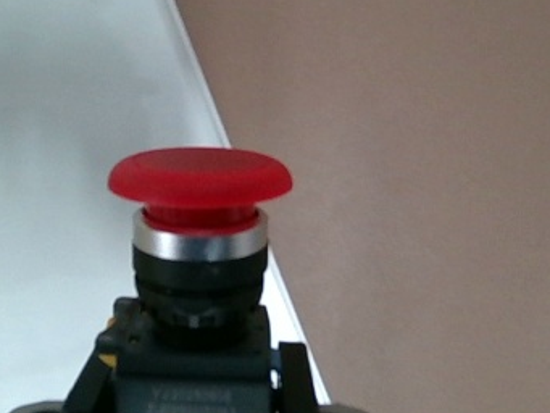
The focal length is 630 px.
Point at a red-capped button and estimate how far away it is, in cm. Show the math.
Location: (194, 189)
Edge pixels: (110, 189), (289, 189)
Size in the image = 289 - 110 = 179 px
Actual size: about 3.8 cm
Distance = focal length * actual size / size in the image = 630 * 3.8 / 179 = 13.4 cm
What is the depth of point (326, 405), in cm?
12.8
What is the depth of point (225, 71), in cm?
39.2
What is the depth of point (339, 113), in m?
0.397
